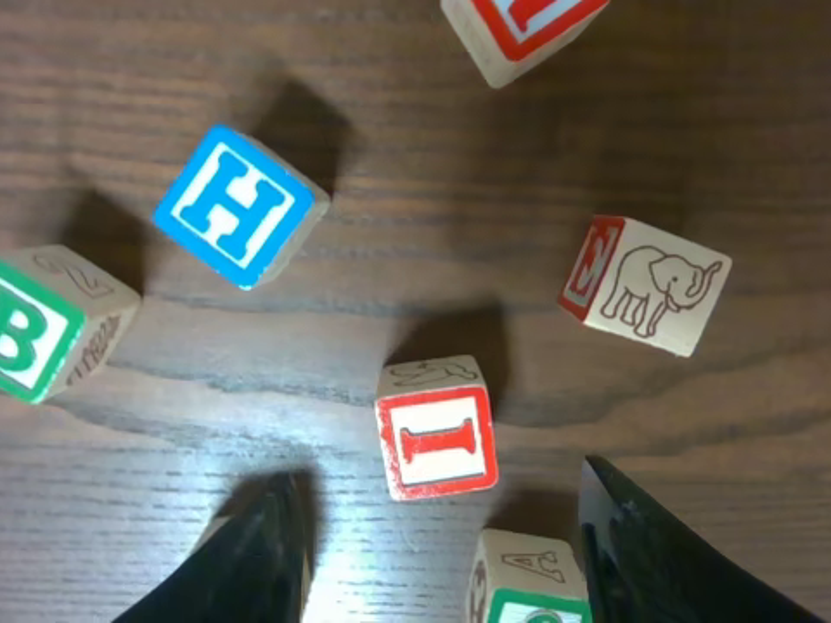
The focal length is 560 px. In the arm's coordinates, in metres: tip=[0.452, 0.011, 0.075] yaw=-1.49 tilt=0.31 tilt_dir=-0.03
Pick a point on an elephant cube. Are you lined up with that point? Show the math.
Elephant cube: pixel (648, 284)
Going straight down, the gripper lands at: (416, 417)
Offset right in the picture: about 0.059 m
Offset up in the picture: about 0.035 m
Picture right, in the arm's axes = (cos(yaw), sin(yaw)) = (cos(-1.49), sin(-1.49)) = (0.081, -0.997)
Picture up, in the arm's axes = (-sin(yaw), cos(yaw)) = (0.997, 0.081)
Move = offset right * picture right + offset up * picture up = 0.059 * (0.081, -0.997) + 0.035 * (0.997, 0.081) = (0.040, -0.056) m
Target = tip + move = (0.452, 0.011) + (0.040, -0.056) = (0.492, -0.045) m
Distance to move = sqrt(0.040^2 + (-0.056)^2) = 0.069 m
Lined up (within 0.02 m)? 0.069 >= 0.02, so no
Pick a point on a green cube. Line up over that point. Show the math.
Green cube: pixel (530, 580)
Going straight down, the gripper lands at: (416, 417)
Offset right in the picture: about 0.034 m
Offset up in the picture: about -0.052 m
Picture right, in the arm's axes = (cos(yaw), sin(yaw)) = (cos(-1.49), sin(-1.49)) = (0.081, -0.997)
Picture up, in the arm's axes = (-sin(yaw), cos(yaw)) = (0.997, 0.081)
Move = offset right * picture right + offset up * picture up = 0.034 * (0.081, -0.997) + (-0.052) * (0.997, 0.081) = (-0.049, -0.038) m
Target = tip + move = (0.452, 0.011) + (-0.049, -0.038) = (0.403, -0.027) m
Distance to move = sqrt((-0.049)^2 + (-0.038)^2) = 0.062 m
Lined up before the move (within 0.02 m)? 0.062 >= 0.02, so no
